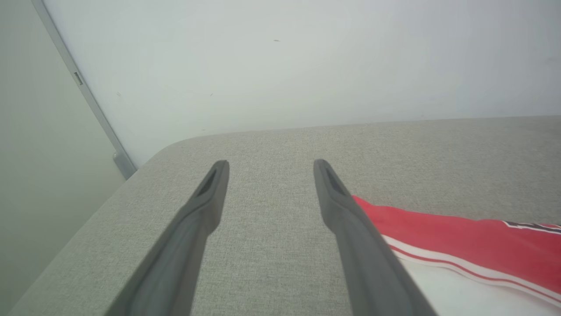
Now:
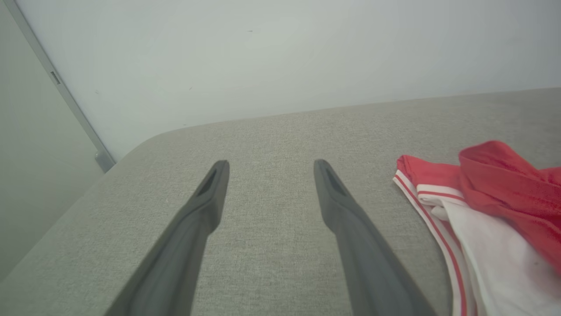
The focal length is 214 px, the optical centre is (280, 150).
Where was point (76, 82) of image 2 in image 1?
[98, 83]
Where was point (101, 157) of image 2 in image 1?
[119, 158]
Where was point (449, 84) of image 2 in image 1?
[472, 95]
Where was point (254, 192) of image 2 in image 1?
[275, 208]
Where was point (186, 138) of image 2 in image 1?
[204, 145]
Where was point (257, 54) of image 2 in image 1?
[275, 61]
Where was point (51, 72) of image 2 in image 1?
[74, 73]
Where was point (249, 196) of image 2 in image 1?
[269, 213]
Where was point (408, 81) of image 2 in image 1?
[429, 91]
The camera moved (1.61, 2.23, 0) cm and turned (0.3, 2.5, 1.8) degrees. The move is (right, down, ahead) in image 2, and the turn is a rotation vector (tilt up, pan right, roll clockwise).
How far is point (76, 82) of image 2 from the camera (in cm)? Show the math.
Match in image 1: (98, 83)
Lens distortion: too large to triangulate
Depth ≈ 64.7 cm
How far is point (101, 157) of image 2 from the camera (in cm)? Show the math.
Match in image 1: (119, 158)
Lens distortion: small
Corrected for the turn = (119, 158) rotated by (-0.3, -2.5, -1.8) degrees = (104, 165)
Parallax in y = 165 - 157 = 8 px, too small to triangulate
Depth ≈ 76.2 cm
